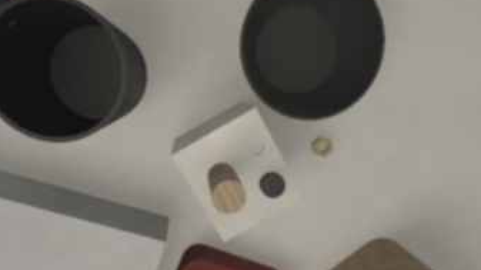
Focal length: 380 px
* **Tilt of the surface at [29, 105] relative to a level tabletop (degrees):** 90
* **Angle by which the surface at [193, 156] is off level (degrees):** 0
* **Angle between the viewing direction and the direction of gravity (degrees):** 11
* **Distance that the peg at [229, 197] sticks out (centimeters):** 4.9
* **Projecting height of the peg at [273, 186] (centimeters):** 0.7
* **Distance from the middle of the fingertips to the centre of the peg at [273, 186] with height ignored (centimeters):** 5.6
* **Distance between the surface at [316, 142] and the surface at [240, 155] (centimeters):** 10.1
